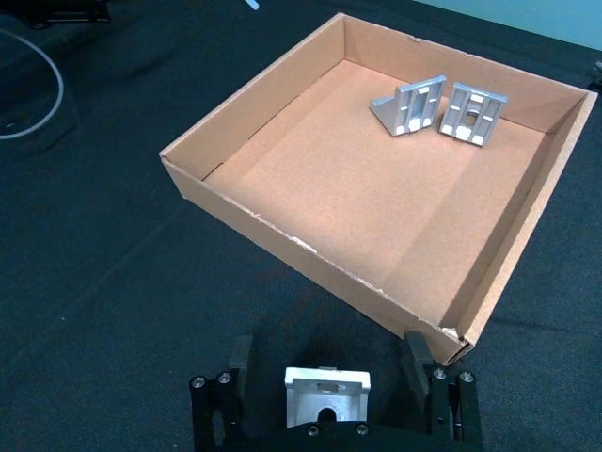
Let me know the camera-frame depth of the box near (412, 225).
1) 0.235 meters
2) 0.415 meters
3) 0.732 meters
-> 1) 0.235 meters
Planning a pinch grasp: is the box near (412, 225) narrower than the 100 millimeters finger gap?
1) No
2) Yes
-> 1) No
